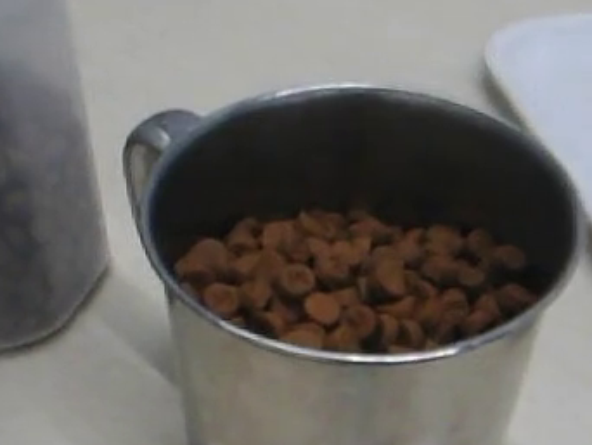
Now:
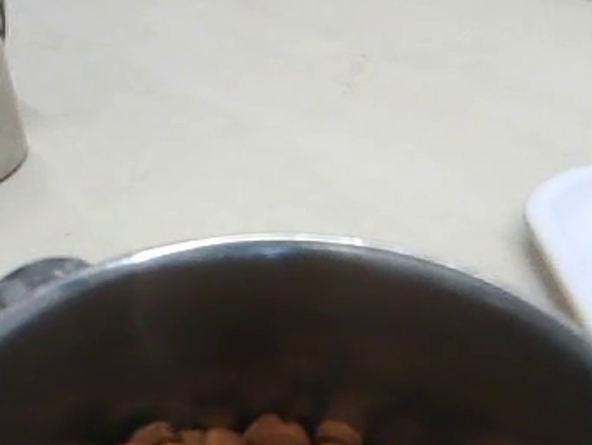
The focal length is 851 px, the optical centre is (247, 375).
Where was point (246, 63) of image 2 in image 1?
out of view
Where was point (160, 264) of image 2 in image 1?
[315, 88]
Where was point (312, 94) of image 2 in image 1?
out of view
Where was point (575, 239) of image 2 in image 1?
[521, 74]
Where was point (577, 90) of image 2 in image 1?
out of view
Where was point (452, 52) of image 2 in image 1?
out of view
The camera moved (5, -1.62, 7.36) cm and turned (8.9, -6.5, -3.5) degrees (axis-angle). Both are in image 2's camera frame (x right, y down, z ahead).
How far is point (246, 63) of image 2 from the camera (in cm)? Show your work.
In image 1: out of view, so can't triangulate
Estimated depth ≈ 39.0 cm
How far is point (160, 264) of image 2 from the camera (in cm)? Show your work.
In image 1: (315, 88)
Lens distortion: small
With the camera's turn undone = (315, 88) rotated by (-8.9, 6.5, 3.5) degrees = (422, 233)
Parallax in x = 422 - 160 = 262 px
Pixels from centre = 422 - 247 = 175 px
Depth = (focal length * move right - pixels from centre * move ahead) / parallax = (851 * 5 - 175 * 7.36) / 262 = (4255 - 1288) / 262 = 2967 / 262 = 11.3 cm
